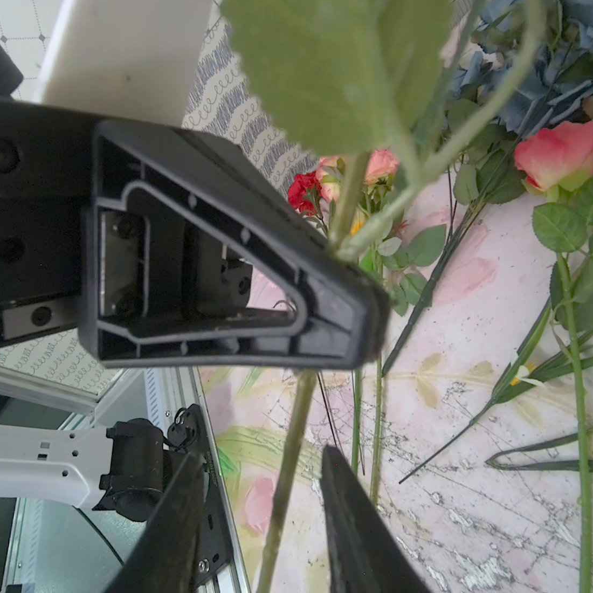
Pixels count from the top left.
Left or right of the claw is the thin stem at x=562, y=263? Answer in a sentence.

Relative to the end effector, the thin stem at x=562, y=263 falls on the right.

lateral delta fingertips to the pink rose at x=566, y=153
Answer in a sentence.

Relative to the jaws, the side-to-side position of the pink rose at x=566, y=153 is 257 millimeters to the right.

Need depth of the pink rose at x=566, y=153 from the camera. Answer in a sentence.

The pink rose at x=566, y=153 appears at a camera distance of 304 millimeters.

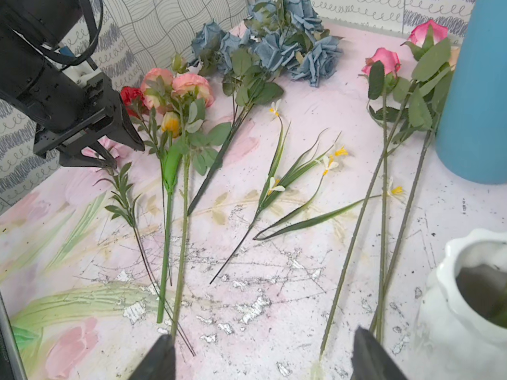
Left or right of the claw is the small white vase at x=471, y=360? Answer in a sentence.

Relative to the end effector, the small white vase at x=471, y=360 falls on the right.

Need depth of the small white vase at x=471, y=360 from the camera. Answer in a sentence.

The small white vase at x=471, y=360 appears at a camera distance of 152 millimeters.

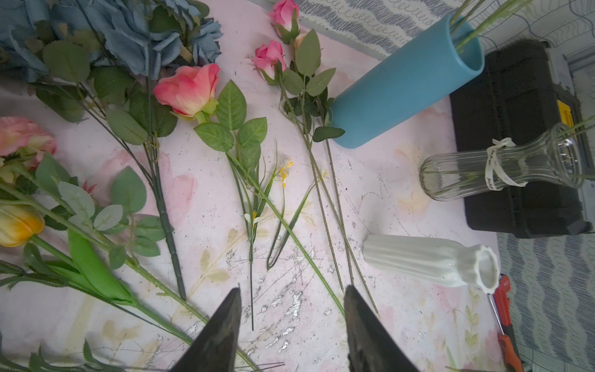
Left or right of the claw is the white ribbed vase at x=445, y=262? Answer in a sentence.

Relative to the end effector, the white ribbed vase at x=445, y=262 falls on the right.

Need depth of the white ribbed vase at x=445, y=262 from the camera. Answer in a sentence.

The white ribbed vase at x=445, y=262 appears at a camera distance of 262 millimeters.

